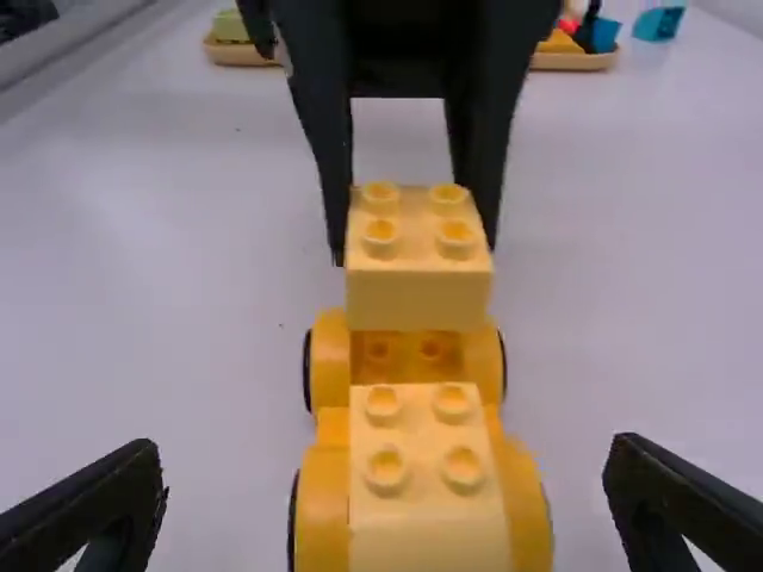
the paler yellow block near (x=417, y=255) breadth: 32 millimeters
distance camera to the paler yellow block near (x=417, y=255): 104 millimeters
